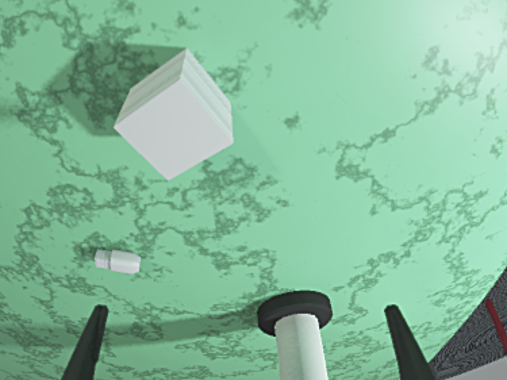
Input: What is the forward (approach-axis) distance from the jaw tips to the plug at 118,261?
Output: 12.2 cm
Input: How far ahead, along the approach direction, is the block at 176,116 from the gripper fingers?
Output: 9.2 cm
Input: Where does the block at 176,116 sit laterally compared with the fingertips?
Output: 3.5 cm to the left
Input: Approach-axis distance from fingertips to the surface at 88,202, please.
Output: 13.6 cm
Input: Where does the plug at 118,261 sit laterally compared with the fingertips?
Output: 11.0 cm to the left
Input: Where does the surface at 46,121 sit, left or right, with respect to the gripper?
Output: Left
